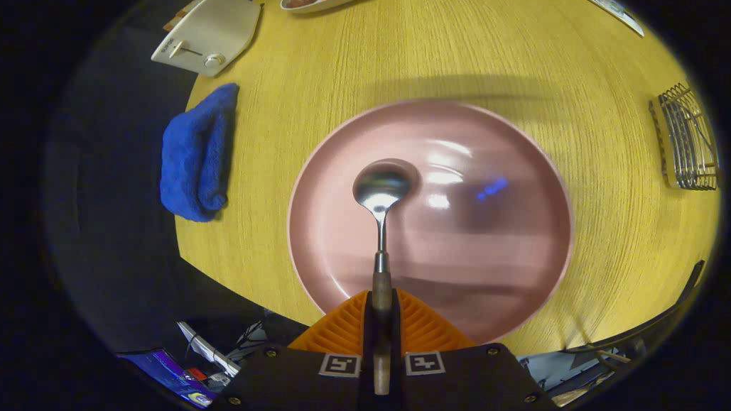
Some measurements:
<question>Which lies at the greater depth: the surface at (274, 89) or the pink plate near (491, 150)?</question>
<answer>The surface at (274, 89).</answer>
<question>Which lies at the greater depth: the surface at (369, 40) or the surface at (537, 148)?</question>
<answer>The surface at (369, 40).</answer>
<question>Which lies at the greater depth: the surface at (290, 141) or the surface at (352, 314)?</question>
<answer>The surface at (290, 141).</answer>
<question>What's the length of the vector from the surface at (537, 148) to the pink plate near (491, 150) (inches)?</question>
<answer>About 1.2 inches.</answer>
<question>Under 2.5 inches from the camera, the surface at (560, 91)?</question>
<answer>No.</answer>
<question>Estimate, in the real 3D scene, the distance from the surface at (274, 89) to the surface at (369, 40). Answer in inches.</question>
<answer>About 4.8 inches.</answer>
<question>distance camera the surface at (358, 145)
Answer in inches.</question>
<answer>About 6.4 inches.</answer>
